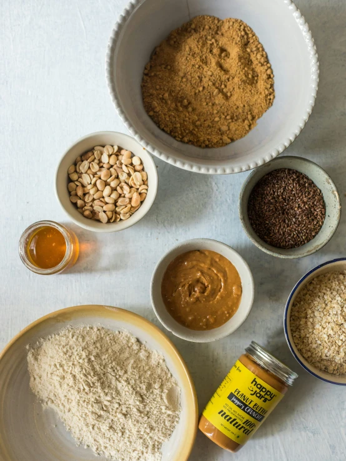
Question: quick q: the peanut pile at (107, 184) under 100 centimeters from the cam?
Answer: yes

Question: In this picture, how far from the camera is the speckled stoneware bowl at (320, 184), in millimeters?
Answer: around 735 millimeters

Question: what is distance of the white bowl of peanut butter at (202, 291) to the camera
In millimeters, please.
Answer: around 729 millimeters

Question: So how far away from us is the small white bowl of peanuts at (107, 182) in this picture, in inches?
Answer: around 29.3 inches

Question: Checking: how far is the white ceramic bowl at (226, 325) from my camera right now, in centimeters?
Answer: around 72.5 centimeters

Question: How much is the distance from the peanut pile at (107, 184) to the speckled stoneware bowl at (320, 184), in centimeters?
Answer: around 25.3 centimeters

